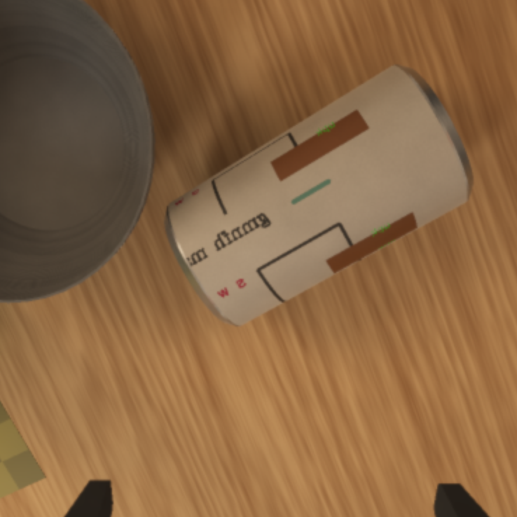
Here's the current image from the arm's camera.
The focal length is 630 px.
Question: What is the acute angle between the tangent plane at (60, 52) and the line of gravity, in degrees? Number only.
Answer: 41

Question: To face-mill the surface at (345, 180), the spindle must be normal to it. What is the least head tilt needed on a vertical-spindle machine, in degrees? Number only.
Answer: 5

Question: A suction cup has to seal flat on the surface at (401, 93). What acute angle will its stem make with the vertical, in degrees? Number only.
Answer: 40

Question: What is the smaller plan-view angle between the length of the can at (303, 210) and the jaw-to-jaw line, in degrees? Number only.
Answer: 31

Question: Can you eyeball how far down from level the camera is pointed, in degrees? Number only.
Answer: 81

